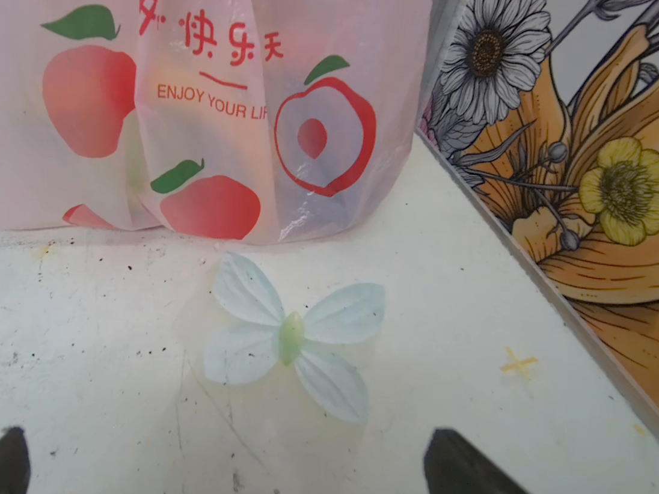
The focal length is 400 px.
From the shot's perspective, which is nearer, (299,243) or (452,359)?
(452,359)

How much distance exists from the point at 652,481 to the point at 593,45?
254 mm

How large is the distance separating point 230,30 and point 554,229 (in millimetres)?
305

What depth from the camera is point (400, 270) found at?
0.929ft

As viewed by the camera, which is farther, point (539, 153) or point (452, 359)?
point (539, 153)

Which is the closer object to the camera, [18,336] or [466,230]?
[18,336]

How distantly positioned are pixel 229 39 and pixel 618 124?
0.905 ft

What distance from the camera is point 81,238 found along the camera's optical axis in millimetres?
234

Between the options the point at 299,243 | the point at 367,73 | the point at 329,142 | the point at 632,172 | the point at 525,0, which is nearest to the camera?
the point at 367,73

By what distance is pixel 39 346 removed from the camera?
0.184 meters

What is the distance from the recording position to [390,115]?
0.746ft

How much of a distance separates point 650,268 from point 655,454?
119 millimetres

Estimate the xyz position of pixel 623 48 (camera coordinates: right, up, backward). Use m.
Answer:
(0.184, 0.123, -0.314)

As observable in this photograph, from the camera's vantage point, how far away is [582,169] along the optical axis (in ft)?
1.143

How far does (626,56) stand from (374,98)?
7.73 inches

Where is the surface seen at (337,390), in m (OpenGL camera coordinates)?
(0.001, -0.067, -0.216)

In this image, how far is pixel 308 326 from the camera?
0.236 meters

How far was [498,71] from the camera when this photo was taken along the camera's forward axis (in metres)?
0.405

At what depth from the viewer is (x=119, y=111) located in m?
0.184

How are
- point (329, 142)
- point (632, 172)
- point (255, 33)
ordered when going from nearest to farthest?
point (255, 33) → point (329, 142) → point (632, 172)

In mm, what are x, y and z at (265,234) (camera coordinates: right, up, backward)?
(-39, 7, -240)

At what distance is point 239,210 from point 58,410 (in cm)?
12.9

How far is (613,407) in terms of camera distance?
0.253 metres
